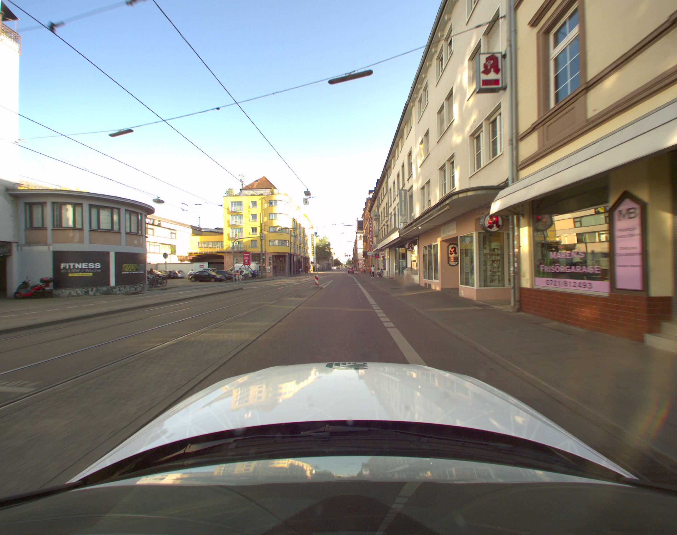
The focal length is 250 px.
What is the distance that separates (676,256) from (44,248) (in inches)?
1067

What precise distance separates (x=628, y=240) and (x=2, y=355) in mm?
11999

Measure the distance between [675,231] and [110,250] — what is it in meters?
25.2

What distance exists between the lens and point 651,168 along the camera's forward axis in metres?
4.31

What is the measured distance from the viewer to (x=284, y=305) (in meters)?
10.2

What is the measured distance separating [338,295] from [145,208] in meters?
17.0

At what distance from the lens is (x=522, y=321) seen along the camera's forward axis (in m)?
6.16

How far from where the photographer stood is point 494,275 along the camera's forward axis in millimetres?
12292

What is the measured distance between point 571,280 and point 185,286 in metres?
28.6

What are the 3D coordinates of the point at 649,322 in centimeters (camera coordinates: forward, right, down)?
(427, 516, 94)

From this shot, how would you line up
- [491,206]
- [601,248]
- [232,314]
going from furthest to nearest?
[232,314]
[491,206]
[601,248]

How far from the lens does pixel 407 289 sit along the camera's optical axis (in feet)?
51.9

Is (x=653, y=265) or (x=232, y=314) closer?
(x=653, y=265)

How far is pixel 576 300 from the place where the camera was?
18.1 ft

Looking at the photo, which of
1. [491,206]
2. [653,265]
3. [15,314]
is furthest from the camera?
[15,314]

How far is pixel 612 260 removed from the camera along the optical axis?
477 cm

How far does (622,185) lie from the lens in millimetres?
4601

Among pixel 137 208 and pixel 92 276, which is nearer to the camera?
pixel 92 276

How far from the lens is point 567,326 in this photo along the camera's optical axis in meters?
5.50

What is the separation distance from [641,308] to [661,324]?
34 cm

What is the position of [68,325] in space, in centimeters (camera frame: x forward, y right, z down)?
(776, -843, 181)

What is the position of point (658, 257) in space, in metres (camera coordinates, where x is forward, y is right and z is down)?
(4.28, 5.32, -0.14)
